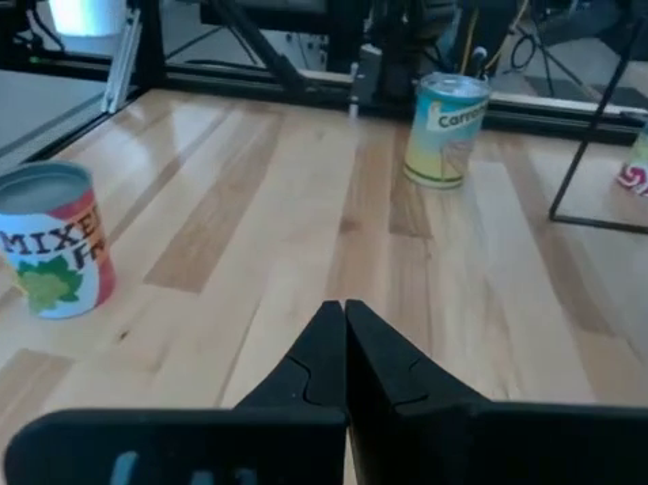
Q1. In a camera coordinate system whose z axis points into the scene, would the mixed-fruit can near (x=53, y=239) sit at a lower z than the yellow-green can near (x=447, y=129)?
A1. yes

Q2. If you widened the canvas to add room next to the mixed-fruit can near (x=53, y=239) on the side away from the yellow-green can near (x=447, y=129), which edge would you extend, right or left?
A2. left

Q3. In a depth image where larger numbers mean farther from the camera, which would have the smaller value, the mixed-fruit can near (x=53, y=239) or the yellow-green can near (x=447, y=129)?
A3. the mixed-fruit can

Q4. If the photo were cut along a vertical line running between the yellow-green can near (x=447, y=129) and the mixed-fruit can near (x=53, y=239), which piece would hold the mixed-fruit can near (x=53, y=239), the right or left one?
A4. left

